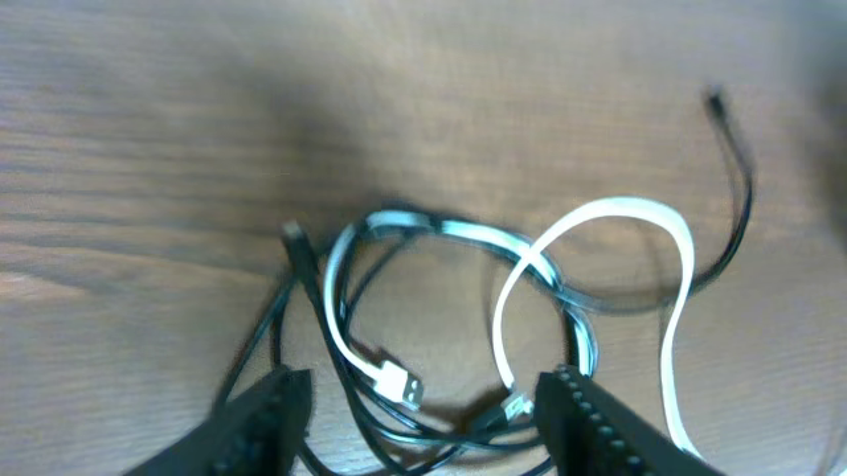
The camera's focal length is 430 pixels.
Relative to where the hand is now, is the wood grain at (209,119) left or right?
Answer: left
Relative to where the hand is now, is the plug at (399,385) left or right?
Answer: left
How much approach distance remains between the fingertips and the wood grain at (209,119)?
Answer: around 0.15 metres
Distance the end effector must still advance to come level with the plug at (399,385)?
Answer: around 0.09 metres
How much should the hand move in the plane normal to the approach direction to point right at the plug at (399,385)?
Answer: left 0.01 metres; down 0.08 metres
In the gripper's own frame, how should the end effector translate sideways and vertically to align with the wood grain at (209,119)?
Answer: left 0.11 metres; up 0.03 metres
